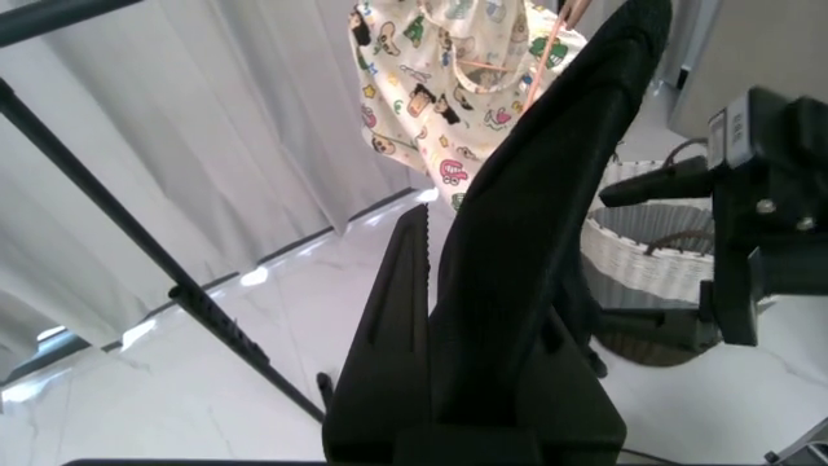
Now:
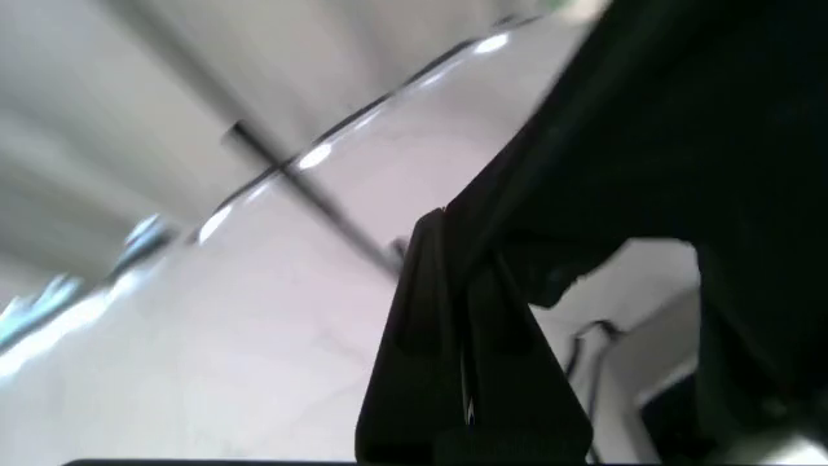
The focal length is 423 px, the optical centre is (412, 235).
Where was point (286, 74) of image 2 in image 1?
[238, 201]
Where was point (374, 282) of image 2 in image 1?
[293, 416]
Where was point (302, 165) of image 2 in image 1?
[243, 282]
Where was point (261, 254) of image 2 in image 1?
[180, 374]
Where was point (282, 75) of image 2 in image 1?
[234, 202]
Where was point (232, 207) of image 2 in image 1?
[159, 319]
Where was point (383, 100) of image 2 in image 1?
[327, 231]
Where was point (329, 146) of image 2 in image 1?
[266, 270]
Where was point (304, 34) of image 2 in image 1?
[261, 170]
